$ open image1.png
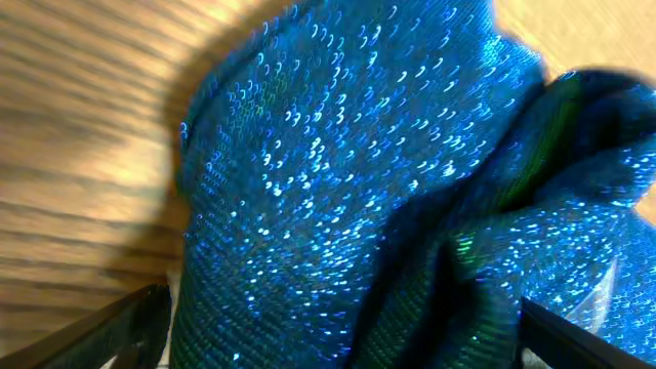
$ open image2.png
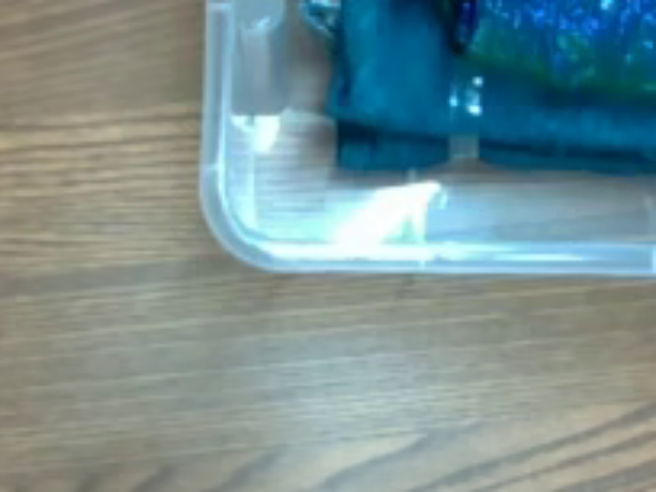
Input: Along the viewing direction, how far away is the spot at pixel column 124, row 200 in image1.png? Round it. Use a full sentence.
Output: The depth at the spot at pixel column 124, row 200 in image1.png is 10 cm.
